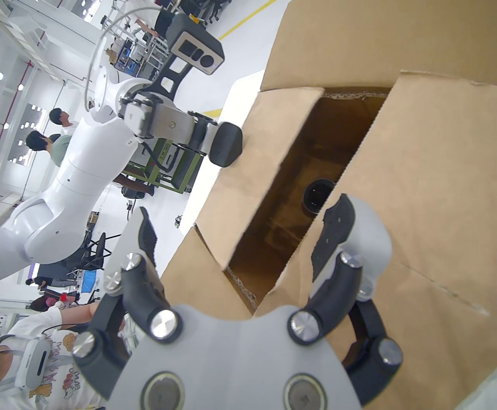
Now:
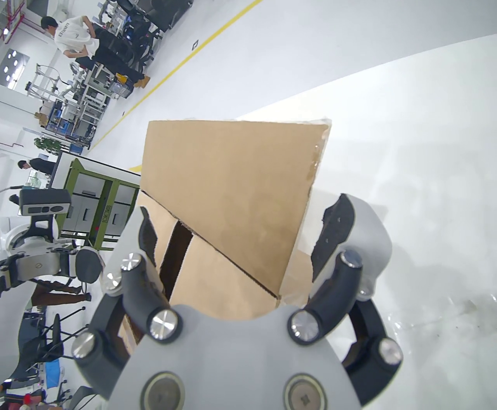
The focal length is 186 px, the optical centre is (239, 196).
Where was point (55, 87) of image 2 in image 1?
[127, 25]
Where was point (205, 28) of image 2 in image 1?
out of view
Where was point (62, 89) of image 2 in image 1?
[134, 28]
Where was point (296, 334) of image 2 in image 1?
on the gripper
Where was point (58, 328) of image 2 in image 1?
[102, 244]
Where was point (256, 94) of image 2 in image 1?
hidden
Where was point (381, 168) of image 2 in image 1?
out of view
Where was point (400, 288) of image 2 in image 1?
out of view
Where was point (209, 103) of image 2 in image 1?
hidden
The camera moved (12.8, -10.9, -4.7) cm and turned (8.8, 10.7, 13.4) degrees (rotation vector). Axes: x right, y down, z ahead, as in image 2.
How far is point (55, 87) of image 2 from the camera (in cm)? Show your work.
In image 1: (127, 25)
Lens distortion: too large to triangulate
Estimated depth ≈ 414.1 cm
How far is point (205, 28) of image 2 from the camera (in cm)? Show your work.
In image 1: out of view, so can't triangulate
Estimated depth ≈ 224.5 cm
